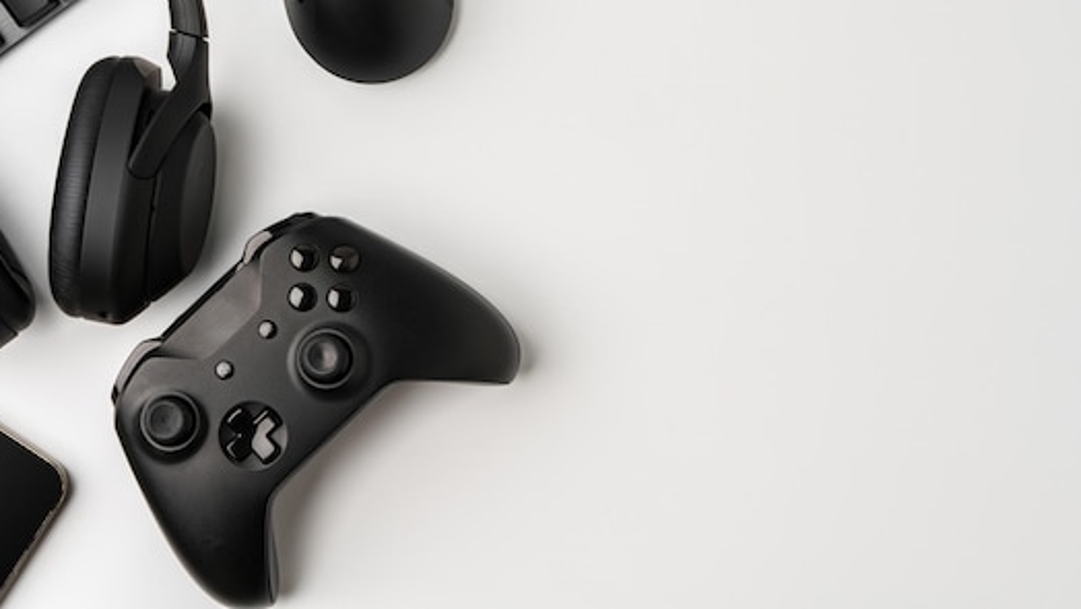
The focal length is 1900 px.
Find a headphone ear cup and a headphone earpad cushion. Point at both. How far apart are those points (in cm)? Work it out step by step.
Headphone ear cup: pixel (104, 195), depth ≈ 68.5 cm
Headphone earpad cushion: pixel (77, 184), depth ≈ 68.7 cm
Difference across the image ≈ 1.1 cm
Depth difference = 68.7 - 68.5 = 0.2 cm
Total distance = sqrt(difference across the image^2 + depth difference^2) = sqrt(1.1^2 + 0.2^2) = 1.1 cm
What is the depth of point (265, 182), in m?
0.748
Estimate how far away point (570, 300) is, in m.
0.743
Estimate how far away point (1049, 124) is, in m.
0.746
